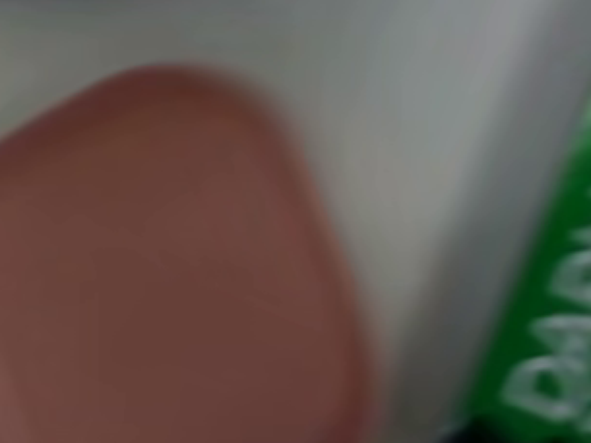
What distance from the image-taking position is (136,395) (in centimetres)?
34.1

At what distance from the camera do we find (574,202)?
26.8cm

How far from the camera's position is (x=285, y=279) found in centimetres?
32.6

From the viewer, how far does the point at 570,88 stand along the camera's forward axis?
0.31 meters

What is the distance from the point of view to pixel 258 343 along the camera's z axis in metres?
0.33

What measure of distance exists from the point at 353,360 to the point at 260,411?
3.1cm

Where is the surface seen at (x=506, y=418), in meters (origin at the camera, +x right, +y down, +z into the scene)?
(0.050, 0.047, 0.275)

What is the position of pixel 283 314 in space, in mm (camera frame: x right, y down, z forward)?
(-3, 26, 326)

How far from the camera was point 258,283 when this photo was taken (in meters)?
0.33

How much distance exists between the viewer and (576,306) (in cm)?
26.8

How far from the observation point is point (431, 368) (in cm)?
31.9

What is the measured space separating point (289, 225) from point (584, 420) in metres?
0.10

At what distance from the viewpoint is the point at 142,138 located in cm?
33.5

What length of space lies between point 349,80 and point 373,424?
9.6 cm

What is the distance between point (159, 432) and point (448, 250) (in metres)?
0.10

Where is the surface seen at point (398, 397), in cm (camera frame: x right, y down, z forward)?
(2.8, 4.9, 32.2)

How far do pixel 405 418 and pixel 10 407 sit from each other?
0.12 meters

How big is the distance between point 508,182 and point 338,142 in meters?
0.05
